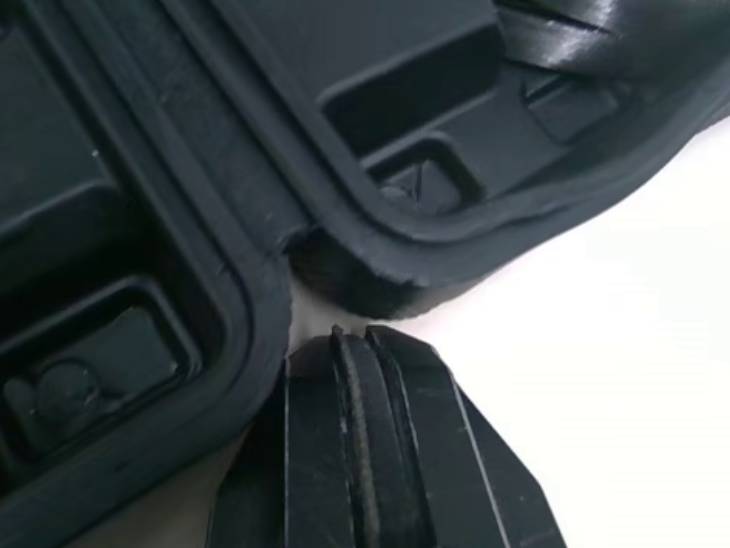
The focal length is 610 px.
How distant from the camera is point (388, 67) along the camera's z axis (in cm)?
9.4

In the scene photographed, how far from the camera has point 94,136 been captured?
82mm

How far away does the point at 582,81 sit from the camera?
0.393 feet

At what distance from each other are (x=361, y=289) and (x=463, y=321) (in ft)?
0.100

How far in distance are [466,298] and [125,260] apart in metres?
0.059

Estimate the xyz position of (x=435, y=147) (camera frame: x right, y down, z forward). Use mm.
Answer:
(12, -22, 108)

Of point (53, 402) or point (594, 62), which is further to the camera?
point (594, 62)

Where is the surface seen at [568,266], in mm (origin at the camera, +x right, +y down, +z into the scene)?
(38, -1, 117)

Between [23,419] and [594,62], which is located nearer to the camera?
[23,419]

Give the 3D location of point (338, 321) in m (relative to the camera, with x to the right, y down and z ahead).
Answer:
(-0.005, 0.008, 0.104)

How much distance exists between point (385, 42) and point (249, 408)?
0.199 feet

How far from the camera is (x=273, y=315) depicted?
7.2cm

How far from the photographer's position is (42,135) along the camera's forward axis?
0.271 ft

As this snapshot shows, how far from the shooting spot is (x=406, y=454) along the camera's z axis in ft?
0.211

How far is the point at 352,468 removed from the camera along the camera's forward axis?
0.063 meters

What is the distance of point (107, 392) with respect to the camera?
3.32 inches

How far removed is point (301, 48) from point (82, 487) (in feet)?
0.223

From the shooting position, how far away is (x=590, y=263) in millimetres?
118

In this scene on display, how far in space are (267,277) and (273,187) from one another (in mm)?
13

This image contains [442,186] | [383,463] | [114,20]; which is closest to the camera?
[383,463]

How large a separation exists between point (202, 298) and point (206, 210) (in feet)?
0.038

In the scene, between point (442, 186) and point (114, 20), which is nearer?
point (114, 20)

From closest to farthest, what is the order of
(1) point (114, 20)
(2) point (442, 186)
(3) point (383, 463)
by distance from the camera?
(3) point (383, 463) < (1) point (114, 20) < (2) point (442, 186)
